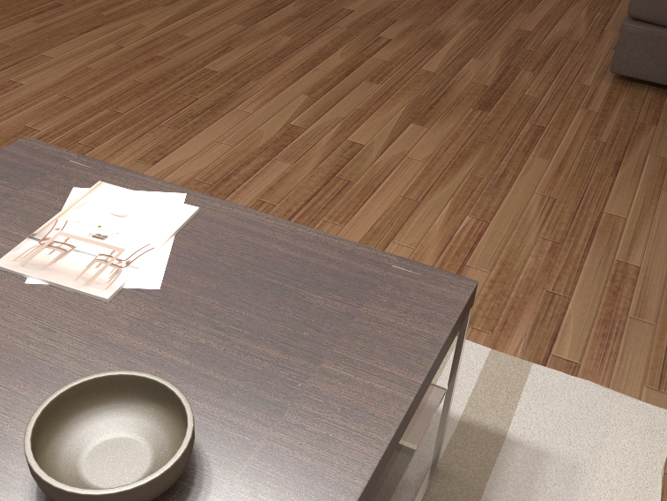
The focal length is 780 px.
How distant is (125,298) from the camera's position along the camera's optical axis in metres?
1.39

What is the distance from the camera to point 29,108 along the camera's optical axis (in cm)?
320

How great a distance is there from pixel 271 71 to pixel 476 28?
131 cm

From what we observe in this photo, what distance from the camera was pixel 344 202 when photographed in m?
2.76

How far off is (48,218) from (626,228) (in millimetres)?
1975

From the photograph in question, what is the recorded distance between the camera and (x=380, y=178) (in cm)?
291

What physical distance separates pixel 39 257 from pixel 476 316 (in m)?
1.28

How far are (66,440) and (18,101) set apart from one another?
8.14 feet

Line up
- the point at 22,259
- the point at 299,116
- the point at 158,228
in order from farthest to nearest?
the point at 299,116 > the point at 158,228 > the point at 22,259

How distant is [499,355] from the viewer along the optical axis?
7.03ft

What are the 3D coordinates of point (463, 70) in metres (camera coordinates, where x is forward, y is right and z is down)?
(3.82, 0.63, -0.87)

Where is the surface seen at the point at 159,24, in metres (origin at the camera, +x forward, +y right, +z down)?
(4.04, -0.89, -1.15)

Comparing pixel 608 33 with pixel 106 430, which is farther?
pixel 608 33

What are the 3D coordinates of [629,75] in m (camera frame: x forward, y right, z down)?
(3.74, 1.41, -0.83)

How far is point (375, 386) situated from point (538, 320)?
117 cm

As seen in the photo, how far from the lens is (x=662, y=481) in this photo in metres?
1.82

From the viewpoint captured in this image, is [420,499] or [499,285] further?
[499,285]

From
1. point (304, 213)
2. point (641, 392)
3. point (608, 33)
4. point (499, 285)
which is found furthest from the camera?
point (608, 33)

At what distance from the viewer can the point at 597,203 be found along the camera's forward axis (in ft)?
9.40

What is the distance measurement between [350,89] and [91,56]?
121cm

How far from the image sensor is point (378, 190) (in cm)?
284

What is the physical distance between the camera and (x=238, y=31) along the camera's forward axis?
4037 mm

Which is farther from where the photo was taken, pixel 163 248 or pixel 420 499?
pixel 420 499
